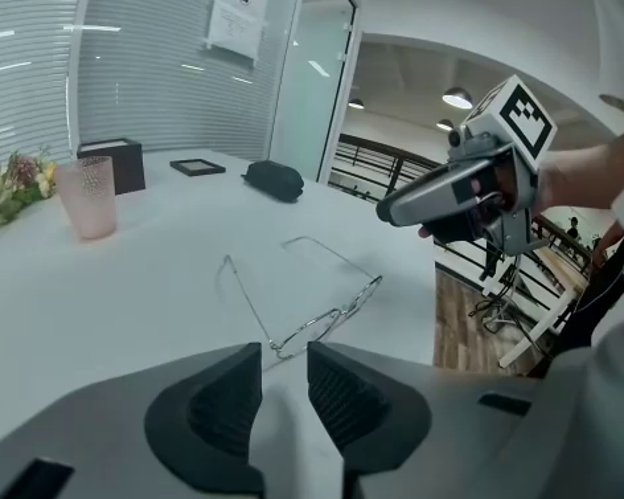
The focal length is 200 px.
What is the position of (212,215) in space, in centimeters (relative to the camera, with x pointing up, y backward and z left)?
(5.7, -29.8, 16.2)

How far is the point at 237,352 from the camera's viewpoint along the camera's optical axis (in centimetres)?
8.3

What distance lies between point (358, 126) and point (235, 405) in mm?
4761

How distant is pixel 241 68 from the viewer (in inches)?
31.11

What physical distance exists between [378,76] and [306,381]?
14.994 feet

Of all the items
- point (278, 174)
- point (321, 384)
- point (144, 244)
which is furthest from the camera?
point (278, 174)

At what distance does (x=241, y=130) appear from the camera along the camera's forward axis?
100.9 cm

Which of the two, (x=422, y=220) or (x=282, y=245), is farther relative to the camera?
(x=282, y=245)

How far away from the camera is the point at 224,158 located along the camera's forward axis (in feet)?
2.340

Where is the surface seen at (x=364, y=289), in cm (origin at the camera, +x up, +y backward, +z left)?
(-4.7, -23.6, -6.3)

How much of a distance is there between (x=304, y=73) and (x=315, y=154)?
81.9cm

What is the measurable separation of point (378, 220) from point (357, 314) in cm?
31.5

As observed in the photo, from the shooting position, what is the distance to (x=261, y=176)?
1.390 ft

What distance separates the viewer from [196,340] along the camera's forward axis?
12.9 cm

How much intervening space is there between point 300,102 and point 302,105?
0.124 ft

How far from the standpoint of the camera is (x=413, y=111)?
3.223 m

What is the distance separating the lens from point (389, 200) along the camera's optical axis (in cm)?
19.9

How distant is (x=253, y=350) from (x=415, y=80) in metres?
4.527

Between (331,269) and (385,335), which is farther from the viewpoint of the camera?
(331,269)

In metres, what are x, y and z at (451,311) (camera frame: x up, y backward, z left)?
(-0.525, -1.533, -1.205)

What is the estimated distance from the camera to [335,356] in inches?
3.40

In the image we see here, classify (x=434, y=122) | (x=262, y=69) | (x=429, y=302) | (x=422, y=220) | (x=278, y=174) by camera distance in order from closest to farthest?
(x=422, y=220)
(x=429, y=302)
(x=278, y=174)
(x=262, y=69)
(x=434, y=122)

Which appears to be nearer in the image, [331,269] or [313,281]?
[313,281]
